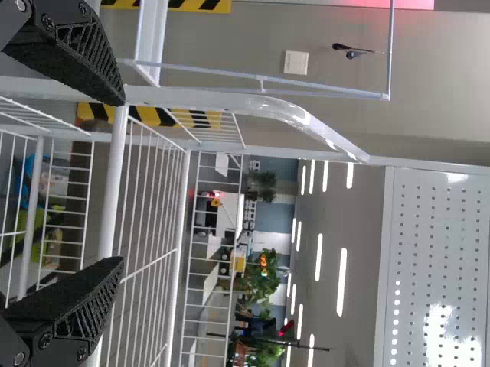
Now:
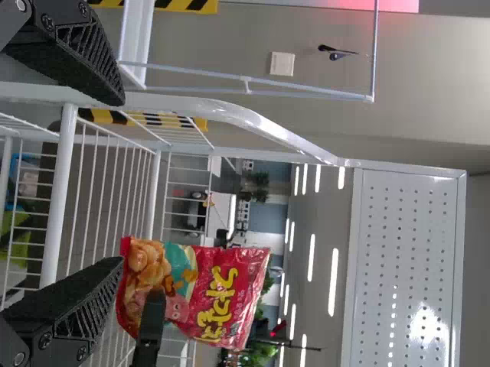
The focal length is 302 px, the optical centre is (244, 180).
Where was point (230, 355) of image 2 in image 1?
[236, 355]
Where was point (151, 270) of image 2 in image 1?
moved
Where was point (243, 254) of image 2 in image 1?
moved
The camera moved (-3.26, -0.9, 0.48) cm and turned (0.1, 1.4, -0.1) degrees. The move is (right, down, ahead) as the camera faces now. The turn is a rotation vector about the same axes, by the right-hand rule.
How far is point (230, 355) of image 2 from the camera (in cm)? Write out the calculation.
Match in image 1: (236, 355)
Lens distortion: small
Without the rotation = (236, 355) rotated by (-0.1, -1.4, 0.1) degrees = (228, 356)
Shift in x = 228 - 230 = -2 px, too small to triangulate
Depth ≈ 765.1 cm
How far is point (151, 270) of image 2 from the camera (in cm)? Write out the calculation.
Match in image 1: it moved, so can't triangulate
Depth ≈ 41.8 cm
